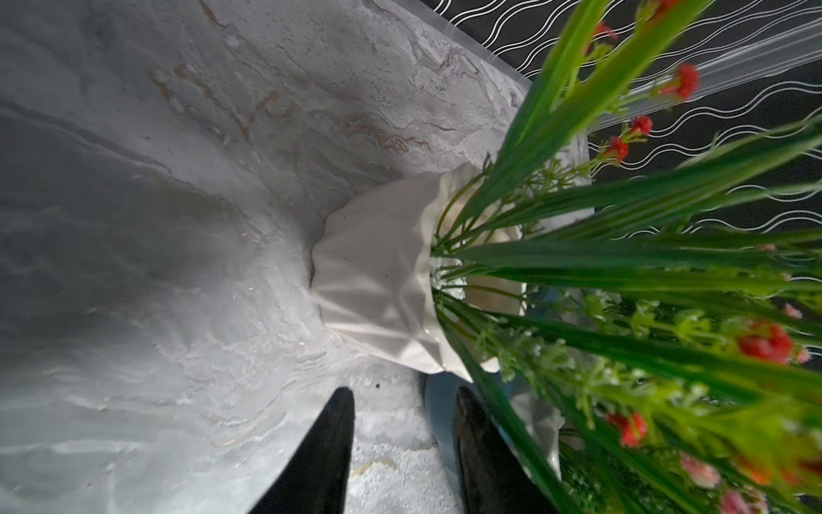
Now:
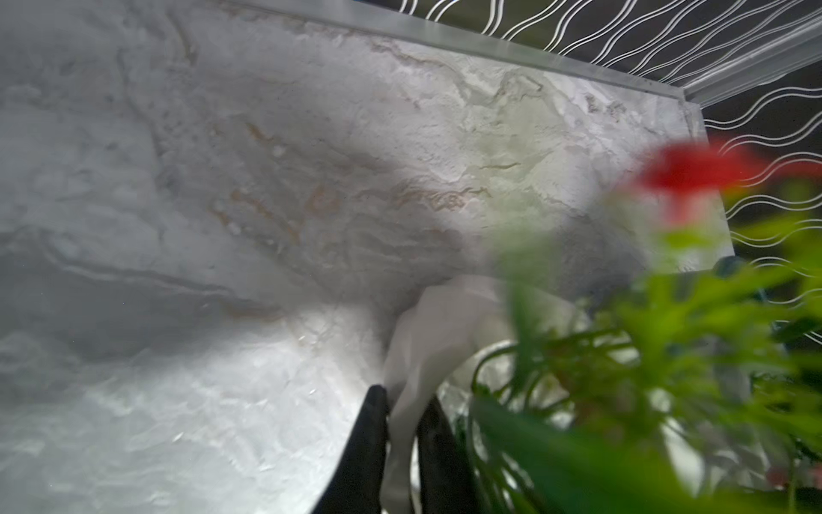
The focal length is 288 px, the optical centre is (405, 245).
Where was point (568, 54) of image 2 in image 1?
[500, 55]
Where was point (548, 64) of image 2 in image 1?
[484, 58]
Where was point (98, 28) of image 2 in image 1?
out of view
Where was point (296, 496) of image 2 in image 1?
[227, 388]
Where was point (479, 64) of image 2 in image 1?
[431, 32]
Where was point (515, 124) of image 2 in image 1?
[455, 96]
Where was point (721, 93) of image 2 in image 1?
[601, 124]
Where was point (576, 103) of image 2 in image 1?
[502, 95]
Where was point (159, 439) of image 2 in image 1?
[66, 309]
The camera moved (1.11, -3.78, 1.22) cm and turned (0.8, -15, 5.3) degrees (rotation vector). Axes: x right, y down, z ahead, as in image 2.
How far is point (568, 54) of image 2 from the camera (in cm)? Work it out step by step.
Same point in image 1: (500, 55)
Lens distortion: small, but non-square pixels can throw off triangulation
Depth by eye ≈ 29.6 cm
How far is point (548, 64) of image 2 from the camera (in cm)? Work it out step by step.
Same point in image 1: (484, 58)
Lens distortion: small, but non-square pixels can throw off triangulation
Depth by eye ≈ 25.8 cm
